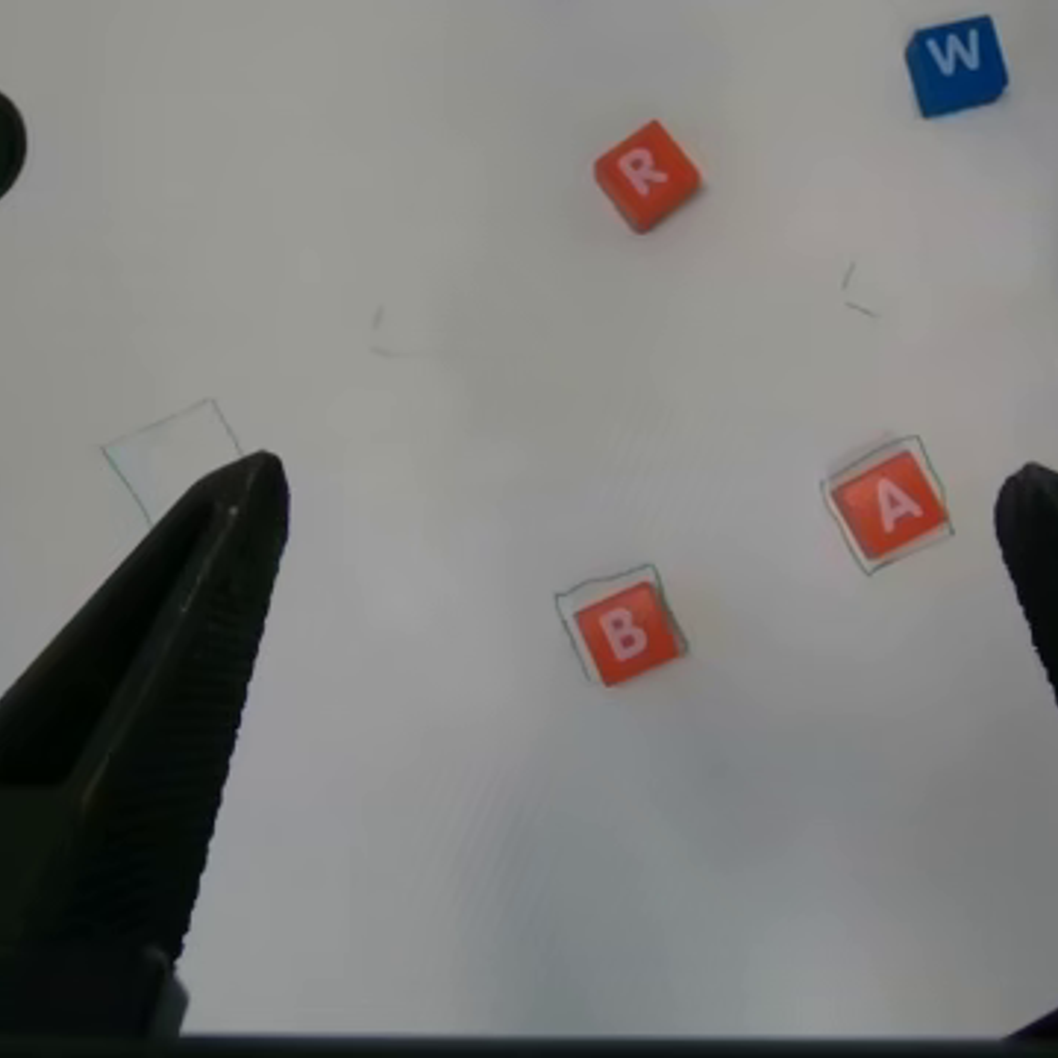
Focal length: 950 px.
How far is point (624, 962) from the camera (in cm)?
34.3
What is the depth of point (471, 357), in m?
0.373
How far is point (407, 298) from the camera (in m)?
0.377
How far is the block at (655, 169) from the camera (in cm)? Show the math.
Actual span ≈ 3.1 cm
Edge pixels: (615, 201), (680, 150)
Span in the image = sqrt((680 - 615)^2 + (201 - 150)^2) = 83 px
Distance from the camera = focal length * actual span / span in the image = 950 * 3.1 / 83 = 35.5 cm
